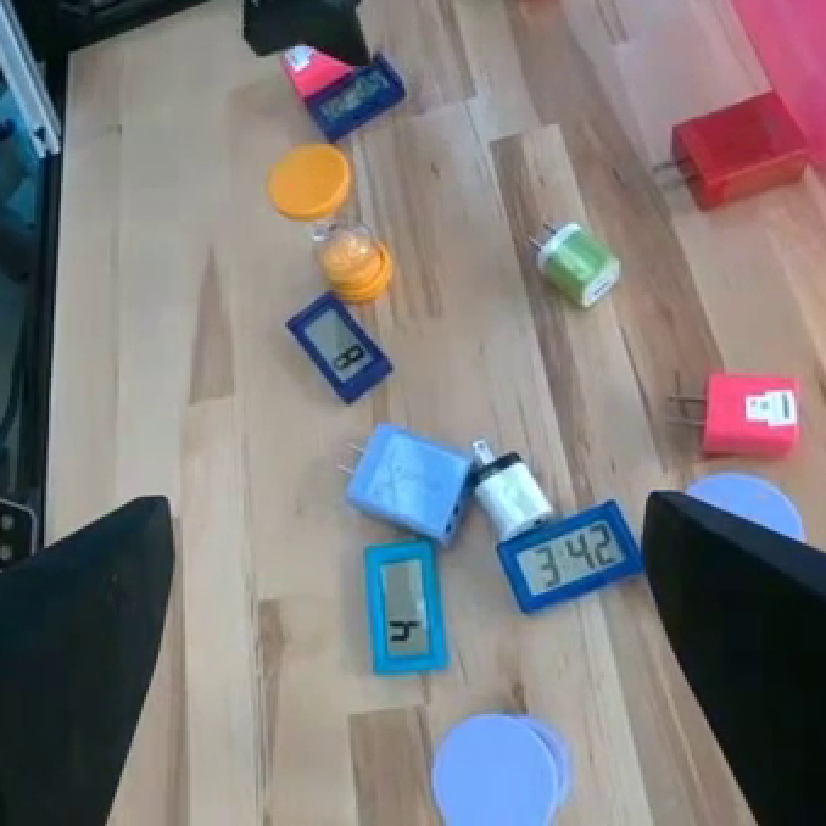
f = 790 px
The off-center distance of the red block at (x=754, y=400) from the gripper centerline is 17.6 centimetres to the right.
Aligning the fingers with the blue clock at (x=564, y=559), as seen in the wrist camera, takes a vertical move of 15.5 centimetres down.
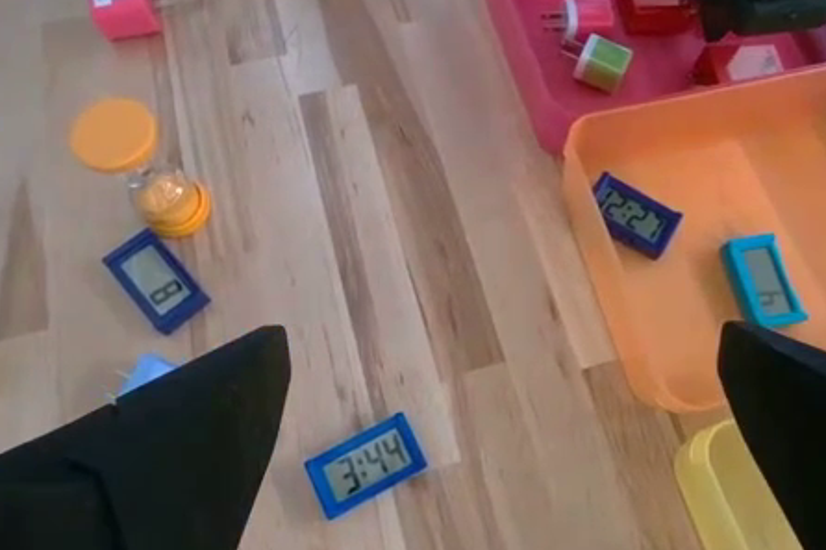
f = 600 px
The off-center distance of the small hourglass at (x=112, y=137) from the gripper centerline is 19.4 centimetres to the left.
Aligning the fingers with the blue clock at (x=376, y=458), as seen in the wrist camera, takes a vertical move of 18.1 centimetres down.
